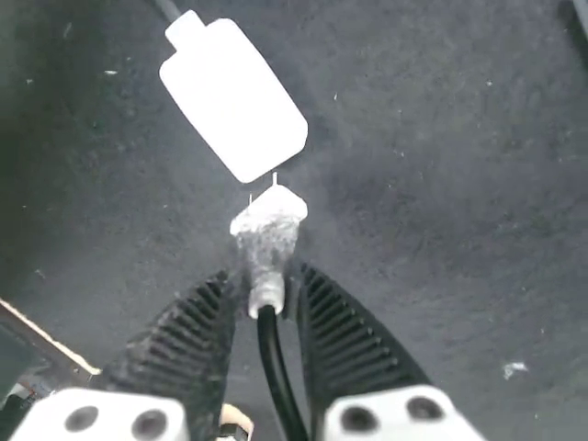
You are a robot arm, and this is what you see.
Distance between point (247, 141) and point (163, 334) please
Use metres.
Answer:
0.087
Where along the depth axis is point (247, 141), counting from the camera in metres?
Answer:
0.162
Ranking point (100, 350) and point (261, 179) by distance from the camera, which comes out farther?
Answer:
point (100, 350)
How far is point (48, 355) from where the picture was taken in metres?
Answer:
0.245
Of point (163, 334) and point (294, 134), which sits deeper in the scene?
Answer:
point (294, 134)
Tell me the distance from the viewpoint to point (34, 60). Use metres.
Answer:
0.155
